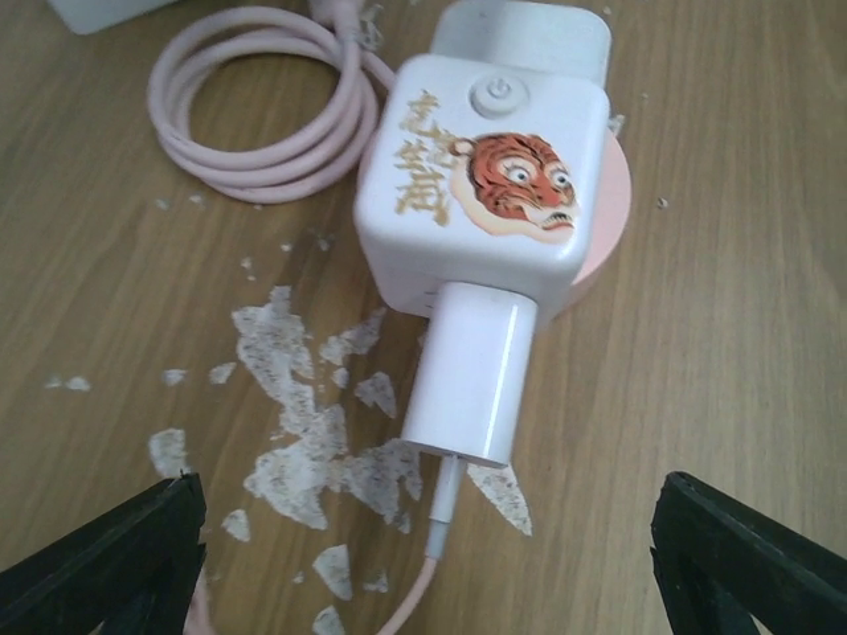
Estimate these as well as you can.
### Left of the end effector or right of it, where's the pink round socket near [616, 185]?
Right.

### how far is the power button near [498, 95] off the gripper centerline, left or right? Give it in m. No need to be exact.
0.02 metres to the right.

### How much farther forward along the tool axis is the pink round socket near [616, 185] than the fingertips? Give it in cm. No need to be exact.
Approx. 12 centimetres.

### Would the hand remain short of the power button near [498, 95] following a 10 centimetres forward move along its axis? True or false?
False.

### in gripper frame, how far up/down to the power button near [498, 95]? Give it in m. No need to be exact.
0.07 metres up.

